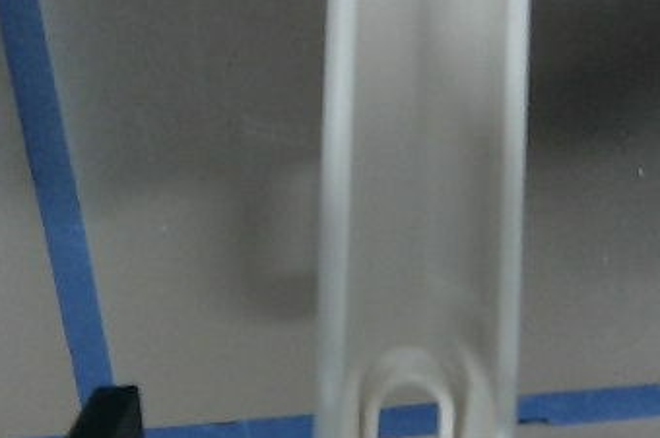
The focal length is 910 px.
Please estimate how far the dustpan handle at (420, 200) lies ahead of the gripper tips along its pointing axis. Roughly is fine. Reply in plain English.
0.01 meters in the pointing direction.

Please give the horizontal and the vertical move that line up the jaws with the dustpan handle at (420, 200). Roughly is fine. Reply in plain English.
Adjust 0.00 meters right and 0.03 meters up.

